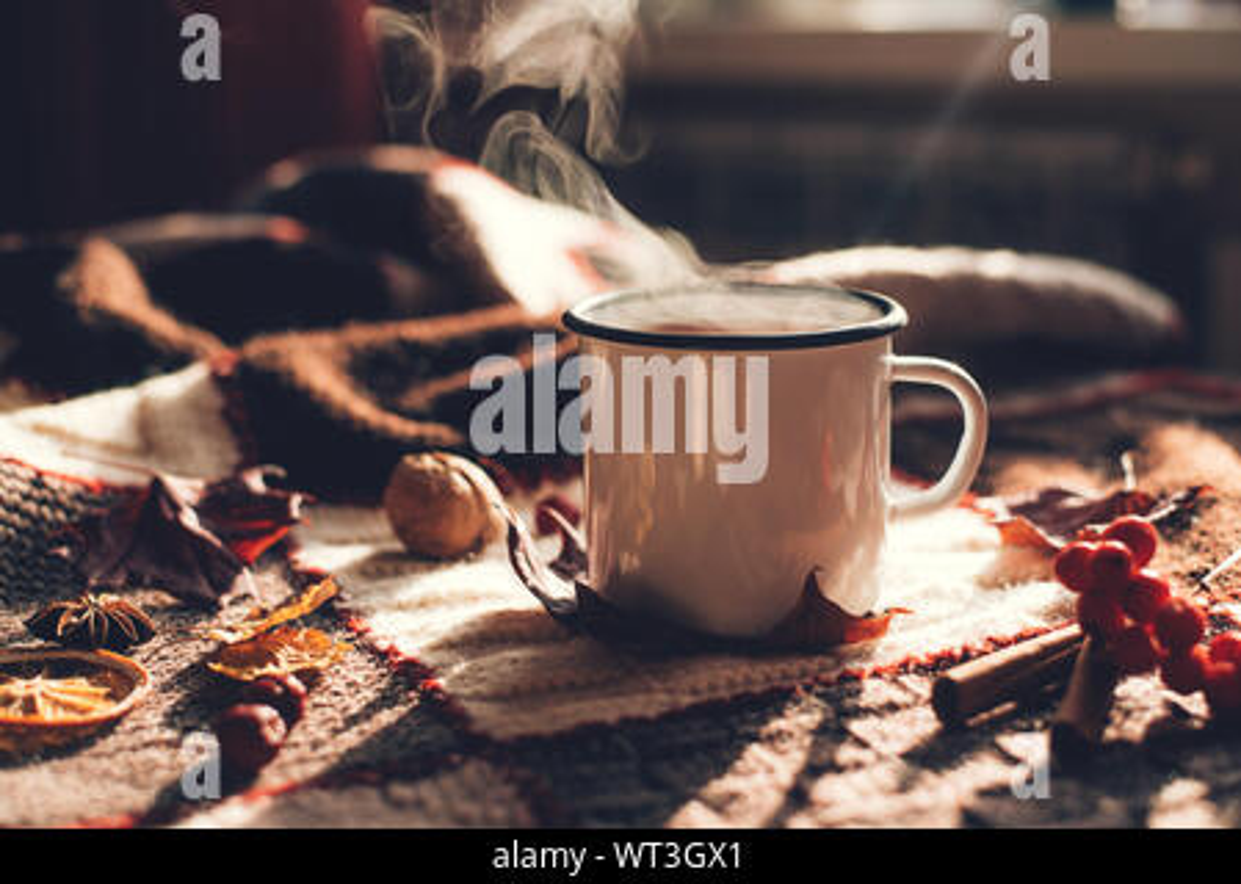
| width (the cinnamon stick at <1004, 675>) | 0.011 m. |
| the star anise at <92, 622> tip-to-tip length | 0.032 m. |
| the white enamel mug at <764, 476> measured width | 0.097 m. |
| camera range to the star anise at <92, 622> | 0.489 m. |
